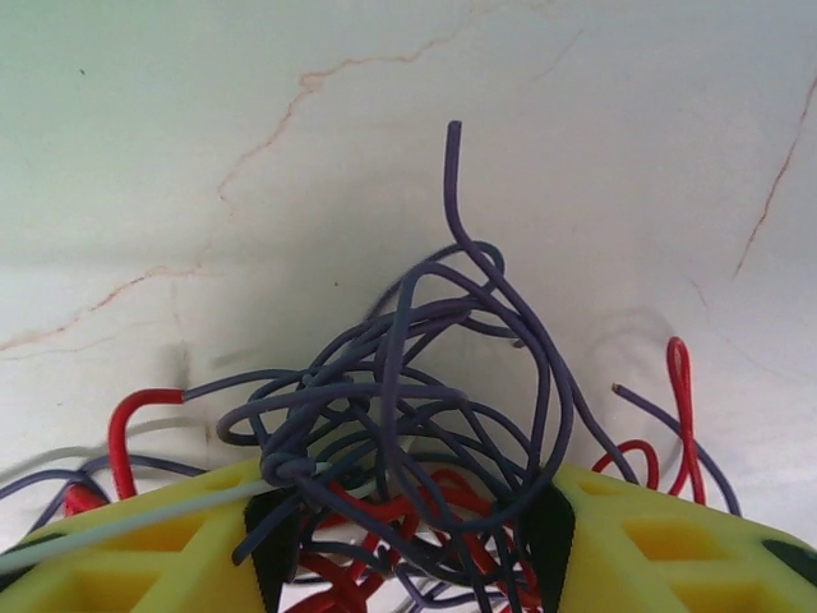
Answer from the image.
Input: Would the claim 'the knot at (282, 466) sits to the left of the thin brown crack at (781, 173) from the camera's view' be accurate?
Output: Yes.
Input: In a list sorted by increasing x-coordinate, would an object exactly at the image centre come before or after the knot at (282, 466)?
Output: After.
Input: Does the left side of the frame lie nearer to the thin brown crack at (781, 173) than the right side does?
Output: No.
